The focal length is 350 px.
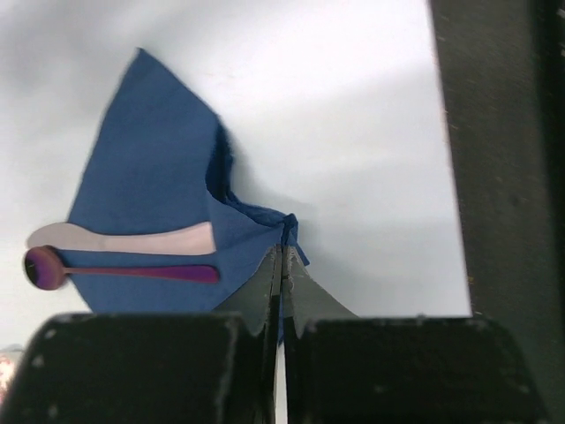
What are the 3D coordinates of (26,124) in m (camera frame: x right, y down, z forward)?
(-0.216, -0.074, 0.284)

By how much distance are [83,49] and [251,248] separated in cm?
18.5

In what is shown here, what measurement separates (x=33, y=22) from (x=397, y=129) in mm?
281

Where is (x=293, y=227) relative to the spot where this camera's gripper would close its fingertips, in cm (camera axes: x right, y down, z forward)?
(0.6, -1.1, 3.1)

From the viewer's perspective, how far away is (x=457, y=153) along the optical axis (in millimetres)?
148

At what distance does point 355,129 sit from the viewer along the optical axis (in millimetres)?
164

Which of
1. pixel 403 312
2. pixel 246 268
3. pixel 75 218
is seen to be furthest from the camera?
pixel 75 218

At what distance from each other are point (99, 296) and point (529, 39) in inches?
12.19

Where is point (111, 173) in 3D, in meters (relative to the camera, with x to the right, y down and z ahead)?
(-0.122, -0.029, 0.241)

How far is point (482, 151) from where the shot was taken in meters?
0.144

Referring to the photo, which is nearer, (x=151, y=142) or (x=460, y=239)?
(x=460, y=239)

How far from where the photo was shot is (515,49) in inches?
5.23

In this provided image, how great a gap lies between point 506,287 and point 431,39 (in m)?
0.111

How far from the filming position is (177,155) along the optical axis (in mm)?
210

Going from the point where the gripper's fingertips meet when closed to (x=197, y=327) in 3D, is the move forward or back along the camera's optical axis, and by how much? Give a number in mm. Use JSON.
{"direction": "back", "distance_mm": 115}

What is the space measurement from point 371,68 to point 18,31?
281 mm

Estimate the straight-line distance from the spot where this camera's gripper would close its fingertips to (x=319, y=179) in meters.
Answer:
0.048

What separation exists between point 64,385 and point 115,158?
234mm

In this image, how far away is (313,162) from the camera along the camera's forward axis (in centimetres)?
17.5

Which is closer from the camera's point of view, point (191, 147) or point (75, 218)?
point (191, 147)

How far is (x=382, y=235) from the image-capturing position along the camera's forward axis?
6.56 inches

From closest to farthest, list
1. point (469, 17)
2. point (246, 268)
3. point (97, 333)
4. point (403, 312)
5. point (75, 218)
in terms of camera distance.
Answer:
point (97, 333) < point (469, 17) < point (403, 312) < point (246, 268) < point (75, 218)

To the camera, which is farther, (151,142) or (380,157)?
(151,142)

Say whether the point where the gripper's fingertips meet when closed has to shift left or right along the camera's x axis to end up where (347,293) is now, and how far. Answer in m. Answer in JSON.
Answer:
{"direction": "right", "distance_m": 0.034}

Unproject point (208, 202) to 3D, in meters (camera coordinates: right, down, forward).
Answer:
(-0.044, -0.007, 0.198)

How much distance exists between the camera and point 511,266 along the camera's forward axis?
0.477ft

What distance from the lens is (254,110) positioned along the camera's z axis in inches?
7.30
